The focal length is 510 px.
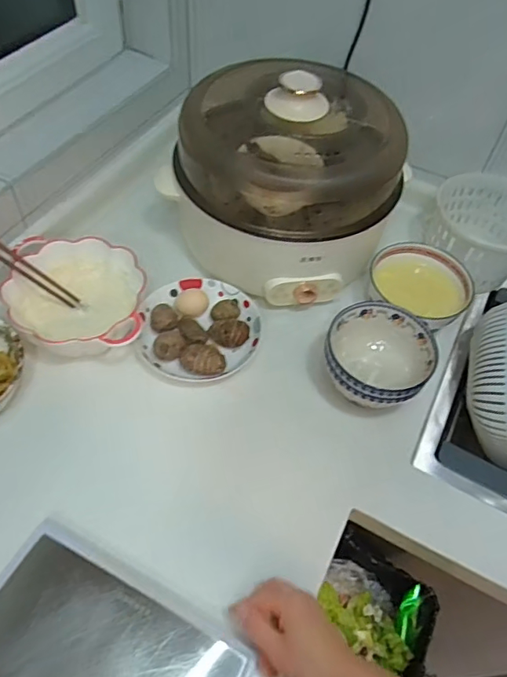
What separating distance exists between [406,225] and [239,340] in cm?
43.5

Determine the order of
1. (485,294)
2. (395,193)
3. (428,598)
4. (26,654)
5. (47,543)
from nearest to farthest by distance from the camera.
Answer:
(26,654), (47,543), (428,598), (395,193), (485,294)

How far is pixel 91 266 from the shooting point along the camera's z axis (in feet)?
2.535

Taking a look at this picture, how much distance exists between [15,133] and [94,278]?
25.9 centimetres

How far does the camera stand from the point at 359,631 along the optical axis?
0.632m

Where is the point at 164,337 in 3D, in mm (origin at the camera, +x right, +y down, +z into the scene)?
(-123, -2, 706)

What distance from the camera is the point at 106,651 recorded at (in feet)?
1.667

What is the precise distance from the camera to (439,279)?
2.541 ft

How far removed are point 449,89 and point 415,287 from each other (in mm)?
331

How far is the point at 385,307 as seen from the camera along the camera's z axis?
27.78 inches

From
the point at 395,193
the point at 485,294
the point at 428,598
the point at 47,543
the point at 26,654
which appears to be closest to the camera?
the point at 26,654

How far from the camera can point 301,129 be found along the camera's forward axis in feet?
2.498

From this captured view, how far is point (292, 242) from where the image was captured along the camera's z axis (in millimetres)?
742

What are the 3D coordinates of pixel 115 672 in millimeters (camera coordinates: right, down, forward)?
(-135, 326, 499)

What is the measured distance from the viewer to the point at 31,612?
525 mm

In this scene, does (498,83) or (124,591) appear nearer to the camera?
(124,591)

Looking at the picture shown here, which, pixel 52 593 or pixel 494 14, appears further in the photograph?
pixel 494 14

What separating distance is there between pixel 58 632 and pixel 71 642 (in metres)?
0.017

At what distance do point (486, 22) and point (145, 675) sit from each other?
0.928 metres

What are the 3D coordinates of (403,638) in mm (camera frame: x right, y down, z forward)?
(184, 367, 626)

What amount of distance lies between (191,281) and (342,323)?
0.243 m

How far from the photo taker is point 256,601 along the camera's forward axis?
507 millimetres

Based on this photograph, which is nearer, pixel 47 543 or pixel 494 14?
pixel 47 543
